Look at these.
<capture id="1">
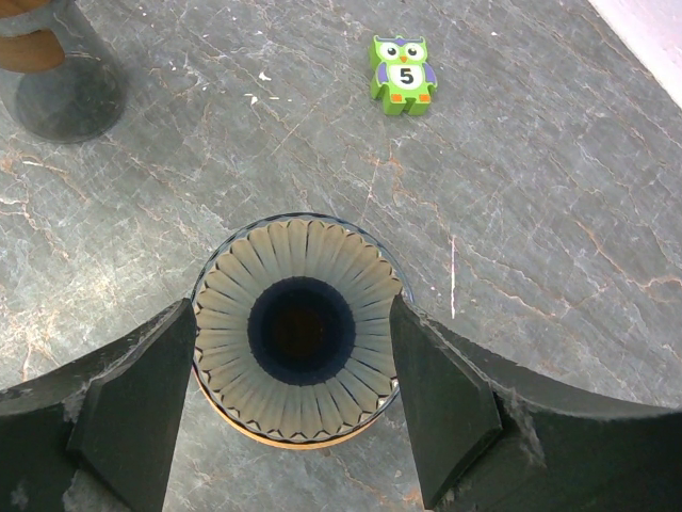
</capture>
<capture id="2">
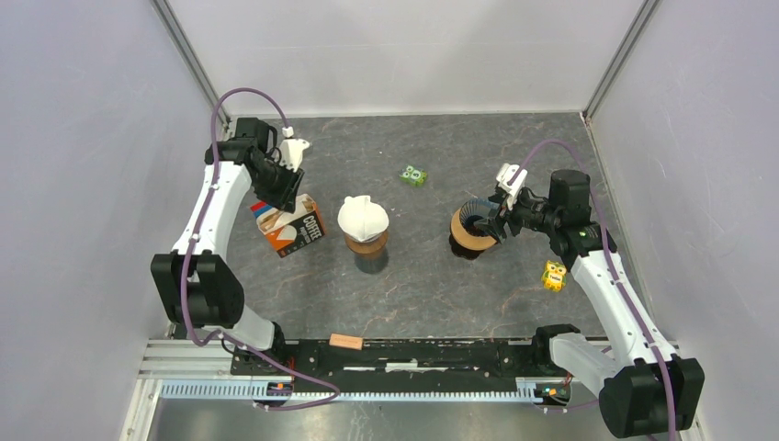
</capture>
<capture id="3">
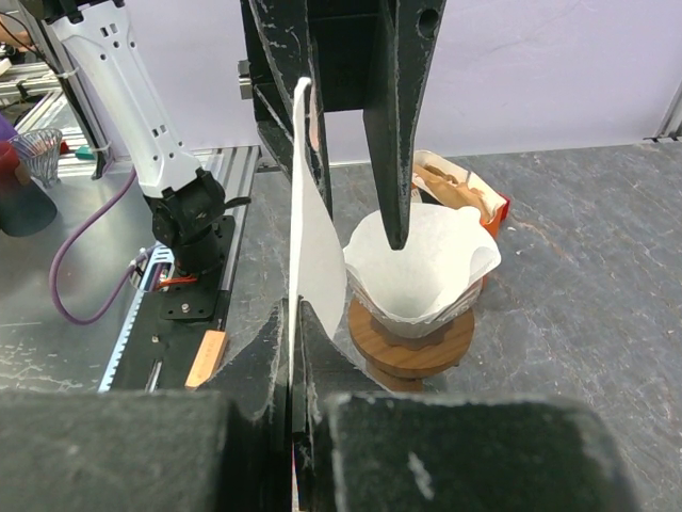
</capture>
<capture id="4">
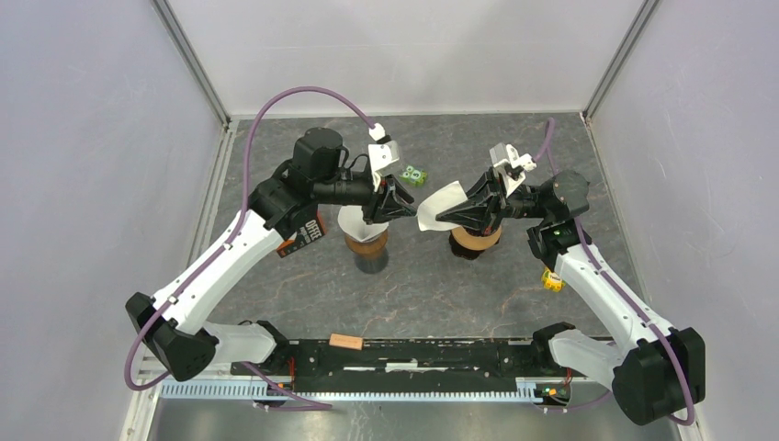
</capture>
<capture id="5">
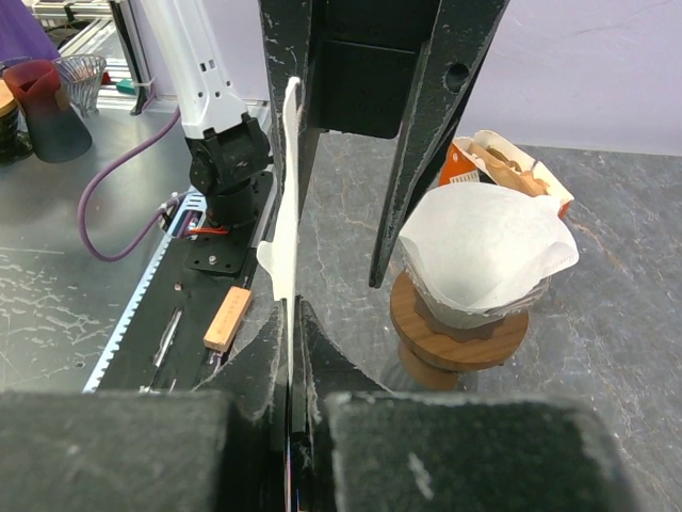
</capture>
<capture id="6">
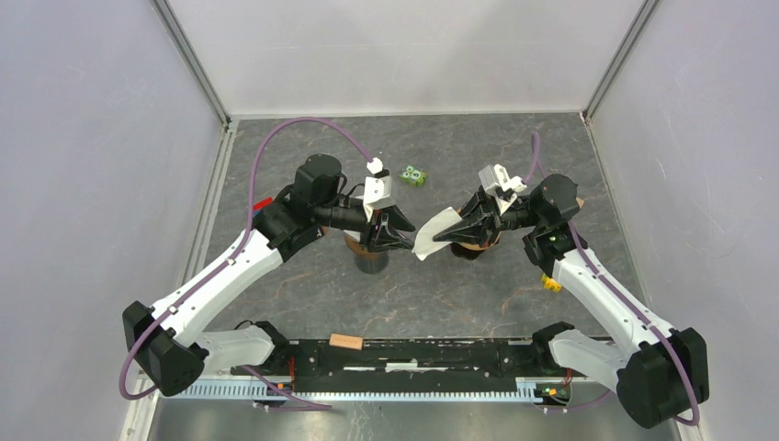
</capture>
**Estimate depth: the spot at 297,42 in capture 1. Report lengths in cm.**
41.0 cm

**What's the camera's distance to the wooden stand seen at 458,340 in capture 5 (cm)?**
33.0 cm

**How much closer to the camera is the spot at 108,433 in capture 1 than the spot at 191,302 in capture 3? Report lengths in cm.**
49.8 cm

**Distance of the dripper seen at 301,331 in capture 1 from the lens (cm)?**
25.0 cm

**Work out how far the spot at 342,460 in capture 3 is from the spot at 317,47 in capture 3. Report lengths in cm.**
18.4 cm

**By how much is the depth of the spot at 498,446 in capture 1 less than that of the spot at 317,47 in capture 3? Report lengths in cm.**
11.3 cm

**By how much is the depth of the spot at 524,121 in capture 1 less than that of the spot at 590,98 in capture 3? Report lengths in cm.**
37.2 cm

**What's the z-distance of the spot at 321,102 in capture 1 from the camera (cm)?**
39.7 cm

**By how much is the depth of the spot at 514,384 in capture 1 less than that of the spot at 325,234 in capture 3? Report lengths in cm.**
7.9 cm

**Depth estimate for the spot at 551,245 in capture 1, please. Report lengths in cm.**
40.8 cm

